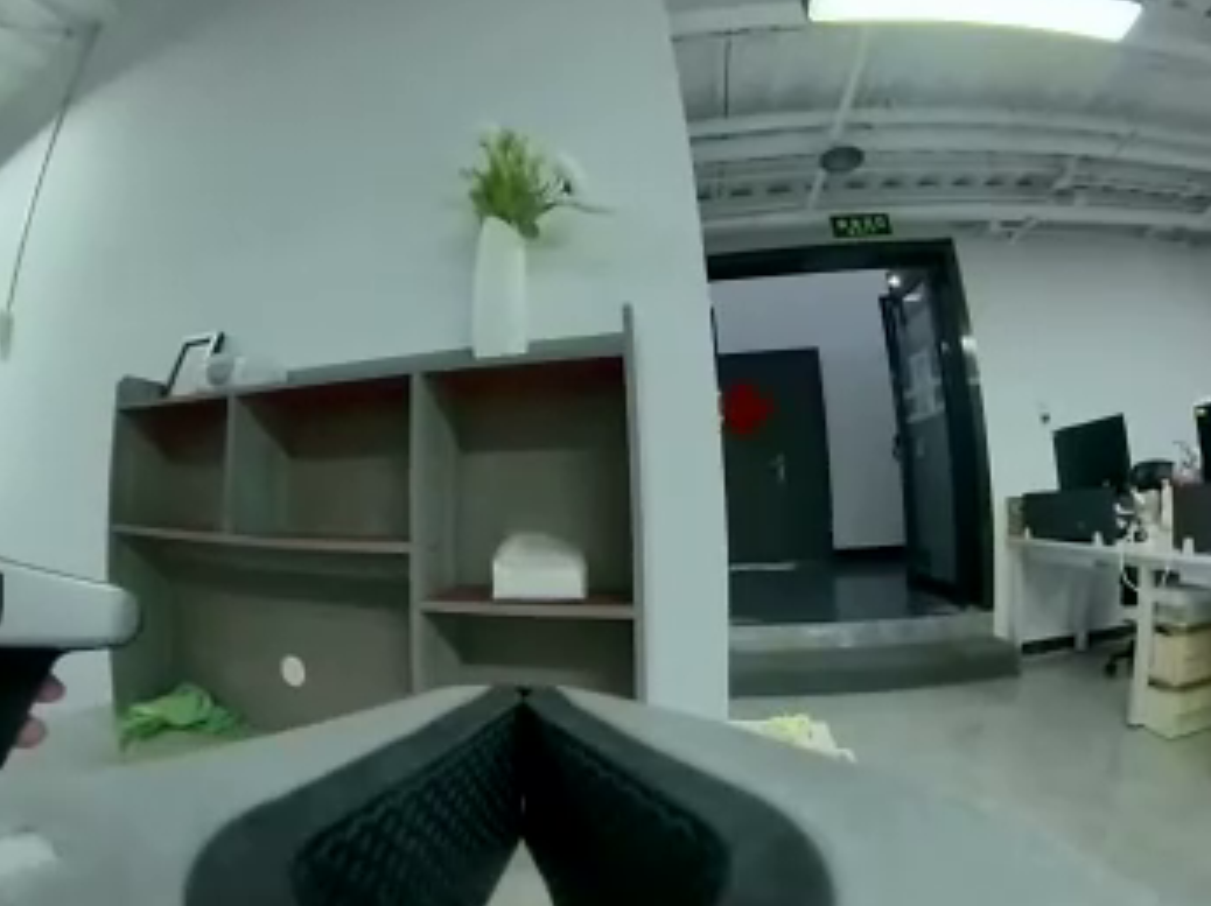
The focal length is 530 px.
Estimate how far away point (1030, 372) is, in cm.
249.3
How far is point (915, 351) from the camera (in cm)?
318.3
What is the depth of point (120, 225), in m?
1.061
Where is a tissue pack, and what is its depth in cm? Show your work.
Location: (533, 564)
Endpoints: (491, 566), (586, 566)
Apparent size = 586 - 491 = 95 px
True size ≈ 10.1 cm
Depth = focal length * true size / apparent size = 530 * 10.1 / 95 = 56.3 cm
